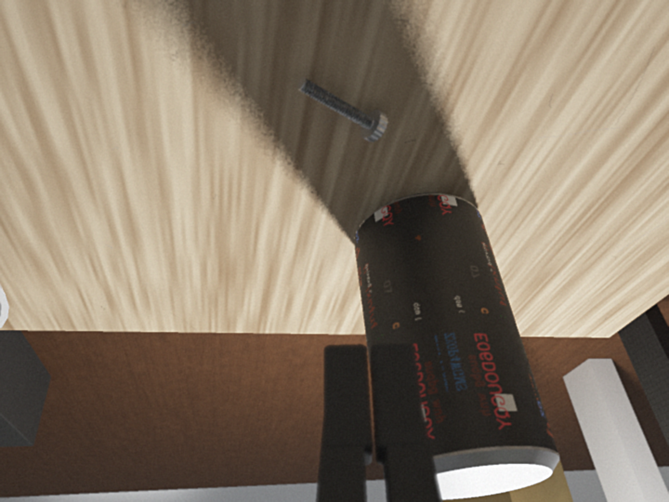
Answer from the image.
<question>Give me the range from the camera to the can at column 455, row 341. Round it. Write numbers in words.</question>
<answer>Seven inches</answer>
<question>Say the depth of the spot at pixel column 420, row 244. Round it. Write numbers in words.</question>
<answer>Nine inches</answer>
<question>Compute the depth of the bolt at column 368, row 121 in camera coordinates. Round it. Write numbers in words.</question>
<answer>Eight inches</answer>
<question>Distance from camera: which is greater, the spot at pixel column 552, row 281 or the spot at pixel column 338, row 22?</question>
<answer>The spot at pixel column 552, row 281</answer>
<question>How far apart, point to point, are the can at column 455, row 341 and the bolt at column 368, row 121? Round it. Write numbers in words.</question>
<answer>Four inches</answer>
<question>From where this photo was taken, how far away is the spot at pixel column 478, row 57? Round it. Write numbers in words.</question>
<answer>Seven inches</answer>
<question>depth from camera for the spot at pixel column 487, row 118
Round it. Write numbers in words.</question>
<answer>Eight inches</answer>
